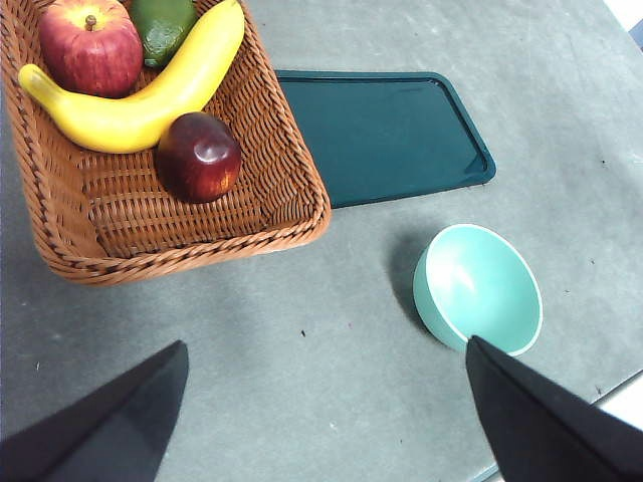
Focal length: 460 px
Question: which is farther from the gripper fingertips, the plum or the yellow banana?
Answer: the yellow banana

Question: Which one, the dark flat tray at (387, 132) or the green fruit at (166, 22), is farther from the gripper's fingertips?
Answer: the dark flat tray

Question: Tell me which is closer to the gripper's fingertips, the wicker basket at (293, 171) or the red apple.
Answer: the wicker basket

